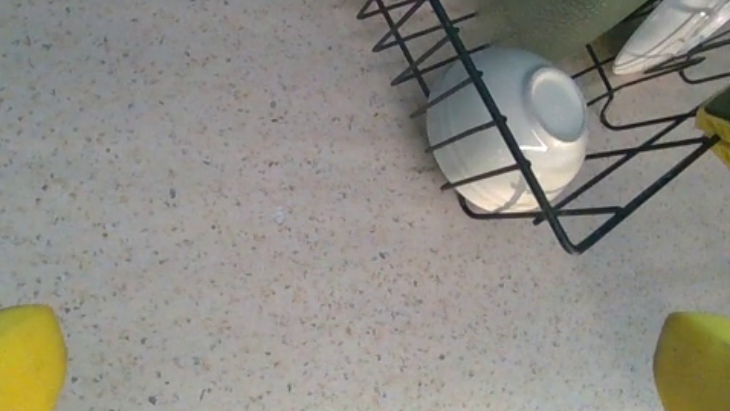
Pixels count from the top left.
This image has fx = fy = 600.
Along the viewing direction, how far away is the white bowl located at column 542, row 104? In cm, please. Number only.
=> 36.4
Quick one: is the white bowl located at column 542, row 104 leftward of the tool tip? Reply YES or NO.
=> NO
